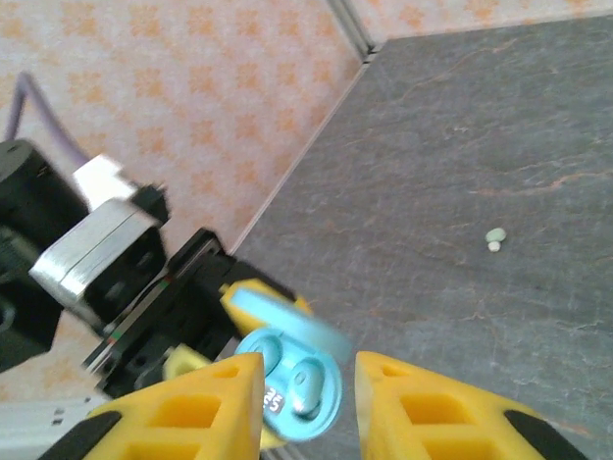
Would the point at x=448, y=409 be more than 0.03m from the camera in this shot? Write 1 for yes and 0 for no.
1

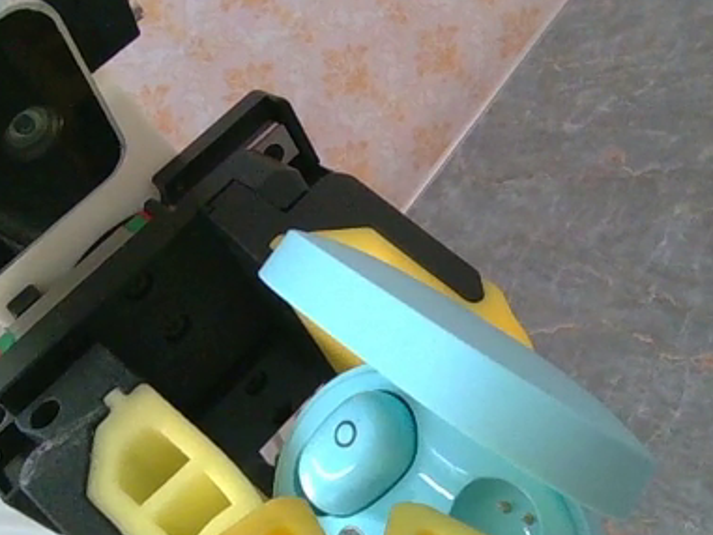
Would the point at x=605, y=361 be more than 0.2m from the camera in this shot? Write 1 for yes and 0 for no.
1

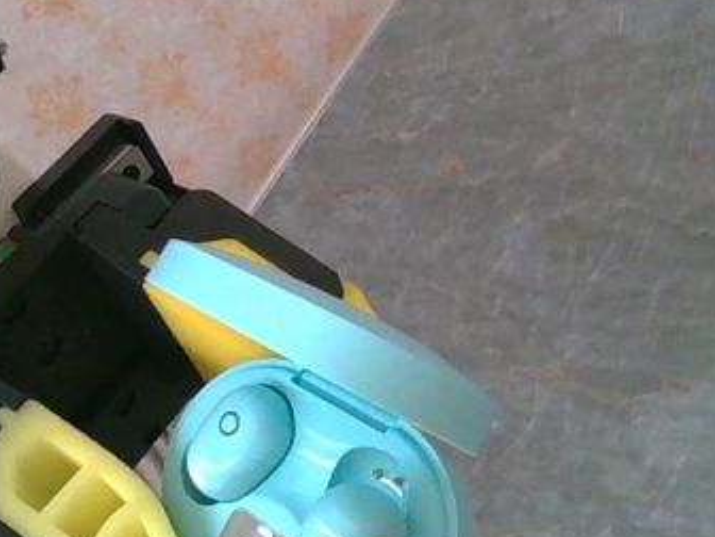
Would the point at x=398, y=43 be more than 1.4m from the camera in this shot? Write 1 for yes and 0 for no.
0

